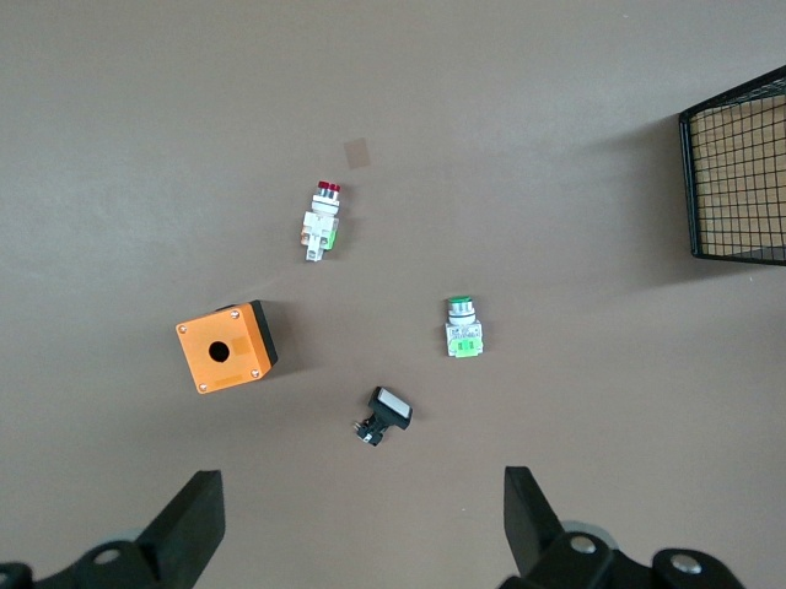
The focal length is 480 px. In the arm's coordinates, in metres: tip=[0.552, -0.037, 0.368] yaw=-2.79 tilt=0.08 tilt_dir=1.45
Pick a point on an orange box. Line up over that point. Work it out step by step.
Orange box: pixel (227, 342)
Spot straight below the gripper: (399, 303)
Error right in the image ≈ -0.170 m
Error up in the image ≈ -0.026 m
Image right, in the arm's axes = (cos(yaw), sin(yaw)) = (cos(-2.79), sin(-2.79)) = (-0.939, -0.344)
Image up, in the arm's axes = (-sin(yaw), cos(yaw)) = (0.344, -0.939)
Move = error right × image right + error up × image up = -0.170 × (-0.939, -0.344) + (-0.026) × (0.344, -0.939) = (0.151, 0.083) m
Goal = tip + move = (0.552, -0.037) + (0.151, 0.083) = (0.703, 0.046) m
Length of the move = √(0.151² + 0.083²) = 0.172 m
Lined up before moving (within 0.02 m)? 0.172 ≥ 0.02, so no
